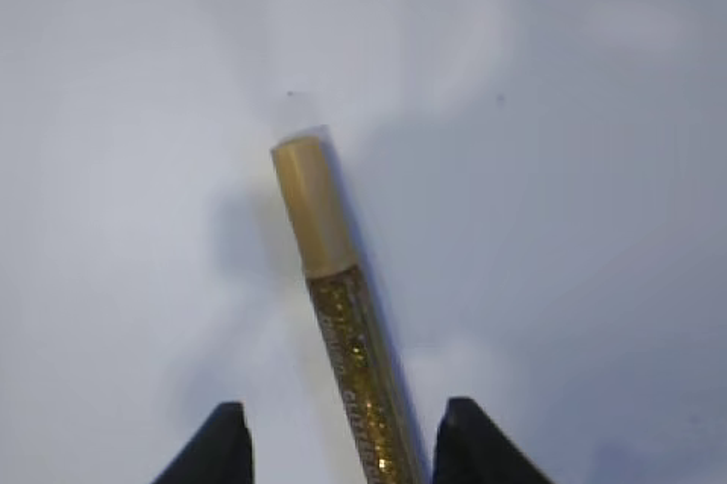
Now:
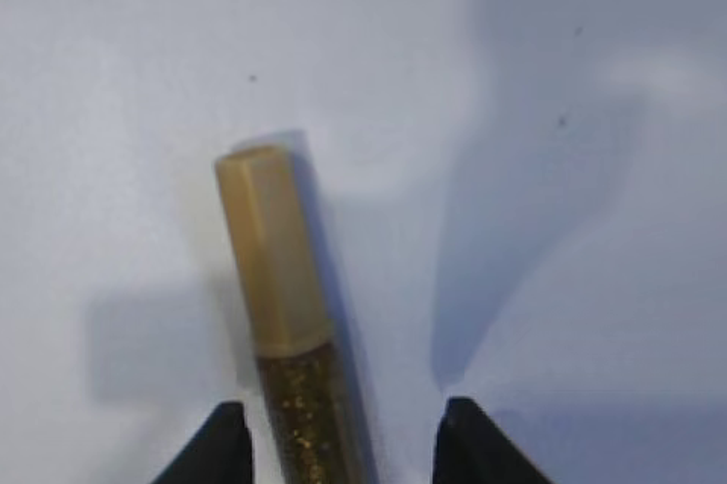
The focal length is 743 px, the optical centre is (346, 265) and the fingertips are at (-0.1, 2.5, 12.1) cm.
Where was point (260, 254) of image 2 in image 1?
[305, 210]
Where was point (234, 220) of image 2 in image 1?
[286, 188]
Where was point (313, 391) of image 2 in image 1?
[348, 300]
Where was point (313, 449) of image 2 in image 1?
[352, 340]
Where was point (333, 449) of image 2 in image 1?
[366, 340]
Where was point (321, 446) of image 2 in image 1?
[357, 338]
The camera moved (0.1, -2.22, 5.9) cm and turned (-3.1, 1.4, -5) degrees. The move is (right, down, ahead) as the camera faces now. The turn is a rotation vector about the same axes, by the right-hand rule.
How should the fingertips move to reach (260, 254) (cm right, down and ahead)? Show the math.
In image 1: (305, 210)
Lens distortion: small
With the camera's turn undone = (305, 210) rotated by (3.1, -1.4, 5) degrees = (293, 165)
Disparity in y = 165 − 254 = -89 px
Pixels from centre = 165 − 265 = -100 px
Depth = (focal length × move down − pixels from centre × move ahead) ÷ disparity = (743 × (-2.22) − (-100) × 5.9) ÷ (-89) = (-1649.46 − (-590)) ÷ (-89) = -1059.46 ÷ (-89) = 11.9 cm
Right of the camera = (x − centre x) × depth ÷ focal length = (260 − 346) × 11.9 ÷ 743 = -1.4 cm
Down from the camera = (y − centre y) × depth ÷ focal length = (254 − 265) × 11.9 ÷ 743 = -0.2 cm
From the fingertips = (right, down, depth) − fingertips = (-1.4, -0.2, 11.9) − (-0.1, 2.5, 12.1) = (-1.3, -2.7, -0.2) cm
If I closed now, would that point be between the fingertips? no
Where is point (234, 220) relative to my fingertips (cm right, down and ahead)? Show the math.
In image 1: (286, 188)
Lens distortion: small
With the camera's turn undone = (286, 188) rotated by (3.1, -1.4, 5) degrees = (276, 141)
Disparity in y = 141 − 220 = -79 px
Pixels from centre = 141 − 265 = -124 px
Depth = (focal length × move down − pixels from centre × move ahead) ÷ disparity = (743 × (-2.22) − (-124) × 5.9) ÷ (-79) = (-1649.46 − (-731.6)) ÷ (-79) = -917.86 ÷ (-79) = 11.6 cm
Right of the camera = (x − centre x) × depth ÷ focal length = (234 − 346) × 11.6 ÷ 743 = -1.7 cm
Down from the camera = (y − centre y) × depth ÷ focal length = (220 − 265) × 11.6 ÷ 743 = -0.7 cm
From the fingertips = (right, down, depth) − fingertips = (-1.7, -0.7, 11.6) − (-0.1, 2.5, 12.1) = (-1.6, -3.2, -0.5) cm
If I closed now, would that point be between the fingertips? no
